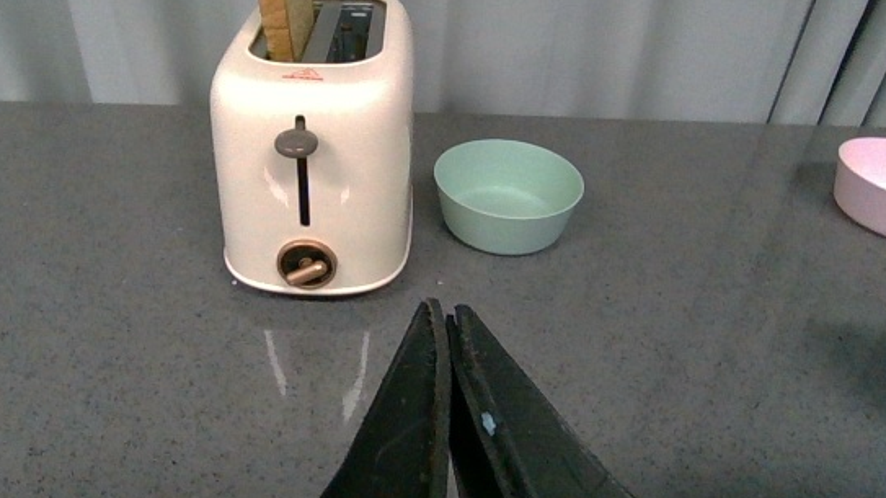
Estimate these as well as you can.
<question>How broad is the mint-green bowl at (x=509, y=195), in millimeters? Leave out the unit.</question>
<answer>113</answer>
